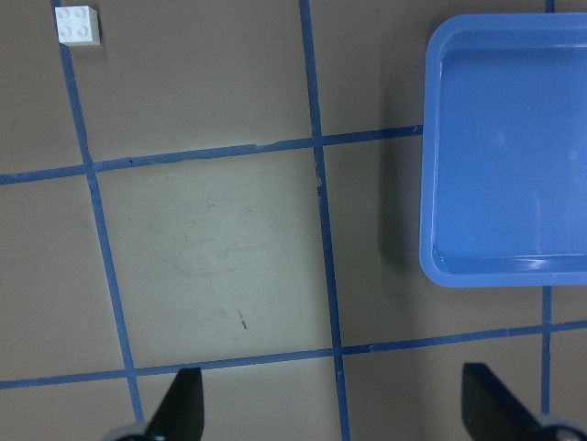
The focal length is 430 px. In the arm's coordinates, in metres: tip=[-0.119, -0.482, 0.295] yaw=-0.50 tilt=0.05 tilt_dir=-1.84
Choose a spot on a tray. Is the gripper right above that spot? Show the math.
Tray: pixel (504, 211)
Where the gripper would land: (306, 230)
Error right in the image ≈ 0.214 m
Error up in the image ≈ 0.015 m
Image right, in the arm's axes = (cos(yaw), sin(yaw)) = (cos(-0.50), sin(-0.50)) = (0.878, -0.479)
Image up, in the arm's axes = (-sin(yaw), cos(yaw)) = (0.479, 0.878)
Move = error right × image right + error up × image up = 0.214 × (0.878, -0.479) + 0.015 × (0.479, 0.878) = (0.195, -0.089) m
Target = tip + move = (-0.119, -0.482) + (0.195, -0.089) = (0.076, -0.571) m
Length of the move = √(0.195² + (-0.089)²) = 0.214 m
Lined up (within 0.02 m)? 0.214 ≥ 0.02, so no
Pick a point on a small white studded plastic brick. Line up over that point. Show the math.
Small white studded plastic brick: pixel (76, 20)
Where the gripper would land: (306, 230)
Error right in the image ≈ -0.215 m
Error up in the image ≈ 0.213 m
Image right, in the arm's axes = (cos(yaw), sin(yaw)) = (cos(-0.50), sin(-0.50)) = (0.878, -0.479)
Image up, in the arm's axes = (-sin(yaw), cos(yaw)) = (0.479, 0.878)
Move = error right × image right + error up × image up = -0.215 × (0.878, -0.479) + 0.213 × (0.479, 0.878) = (-0.087, 0.290) m
Target = tip + move = (-0.119, -0.482) + (-0.087, 0.290) = (-0.206, -0.192) m
Length of the move = √((-0.087)² + 0.290²) = 0.303 m
Lined up before the move (within 0.02 m)? 0.303 ≥ 0.02, so no
